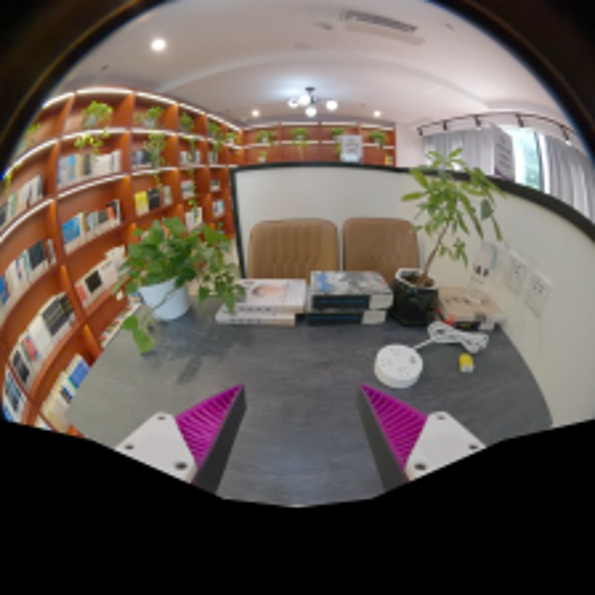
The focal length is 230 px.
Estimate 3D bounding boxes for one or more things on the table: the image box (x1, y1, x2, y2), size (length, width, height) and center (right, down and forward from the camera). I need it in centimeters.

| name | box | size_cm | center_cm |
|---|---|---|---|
| white round power strip | [375, 345, 422, 388] | [10.3, 8.4, 3.0] | [20.1, 14.4, 42.0] |

